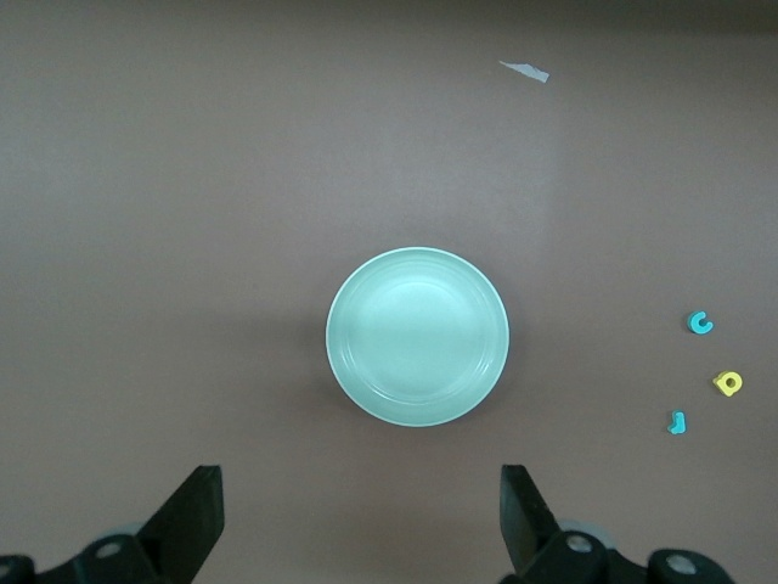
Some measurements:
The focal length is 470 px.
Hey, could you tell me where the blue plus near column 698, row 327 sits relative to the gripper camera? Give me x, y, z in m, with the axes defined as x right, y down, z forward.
(0.344, 0.034, 0.526)
